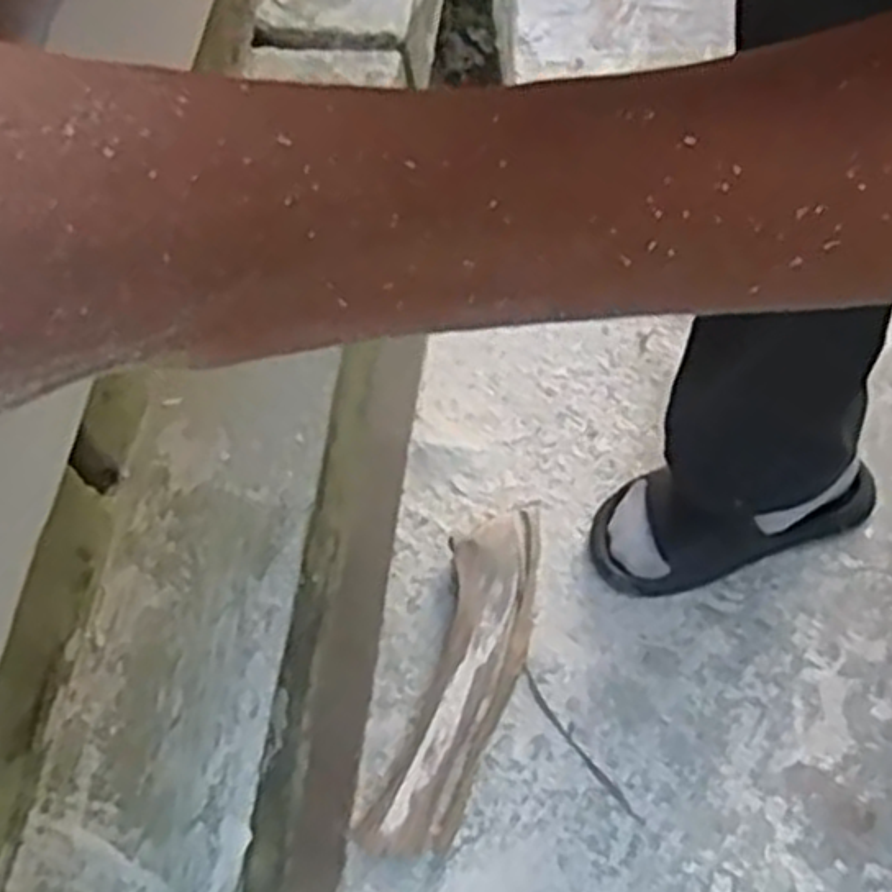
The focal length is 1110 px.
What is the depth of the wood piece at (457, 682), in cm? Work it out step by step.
Endpoints: (517, 510), (404, 855)
Real size ≈ 32.6 cm
Size in the image = √((517 − 404)² + (855 − 510)²) = 363 px
Depth = focal length × real size / size in the image = 1110 × 32.6 / 363 = 99.7 cm
